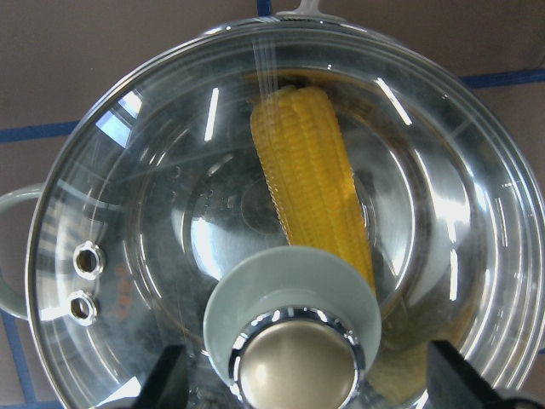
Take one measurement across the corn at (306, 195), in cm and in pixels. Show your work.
Real size ≈ 4.6 cm
Edges: (275, 205), (353, 181)
Size in the image = √((353 - 275)² + (205 - 181)²) = 82 px
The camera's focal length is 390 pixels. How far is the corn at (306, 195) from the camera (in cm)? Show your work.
Distance = focal length · real size / size in the image = 390 · 4.6 / 82 = 21.9 cm
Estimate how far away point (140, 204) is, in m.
0.241
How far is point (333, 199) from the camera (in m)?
0.214
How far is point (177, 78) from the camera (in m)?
0.174
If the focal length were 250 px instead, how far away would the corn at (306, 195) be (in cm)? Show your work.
Distance = focal length · real size / size in the image = 250 · 4.6 / 82 = 14.0 cm
